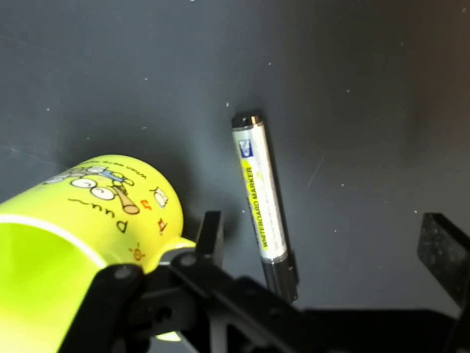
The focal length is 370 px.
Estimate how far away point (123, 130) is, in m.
0.228
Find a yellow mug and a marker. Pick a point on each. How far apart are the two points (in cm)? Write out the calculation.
Yellow mug: pixel (97, 226), depth: about 16.7 cm
Marker: pixel (261, 196), depth: about 22.1 cm
Gap across the image: about 7.6 cm
Depth gap = 22.1 - 16.7 = 5.4 cm
Straight-line distance = sqrt(gap across the image^2 + depth gap^2) = sqrt(7.6^2 + 5.4^2) = 9.3 cm
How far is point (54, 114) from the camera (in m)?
0.227
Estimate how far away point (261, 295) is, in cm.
9.2
